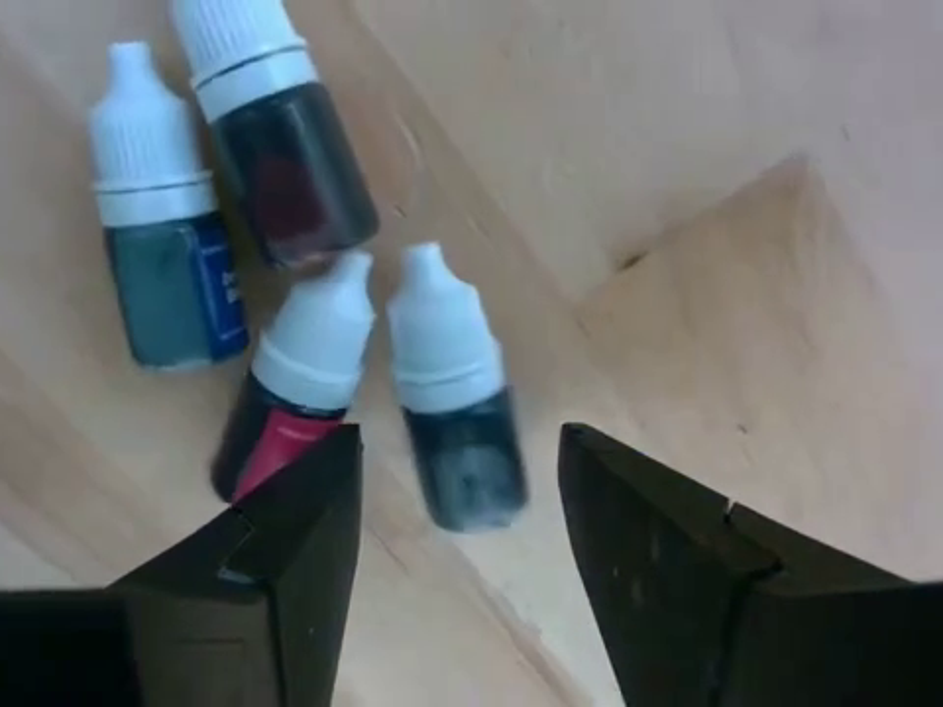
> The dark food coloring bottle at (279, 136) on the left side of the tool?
Yes
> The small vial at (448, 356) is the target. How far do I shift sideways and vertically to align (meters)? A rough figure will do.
Left 0.00 metres, then up 0.02 metres
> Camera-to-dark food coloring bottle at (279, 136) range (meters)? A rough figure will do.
0.09 metres
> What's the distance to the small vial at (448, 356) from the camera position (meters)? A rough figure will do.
0.10 metres
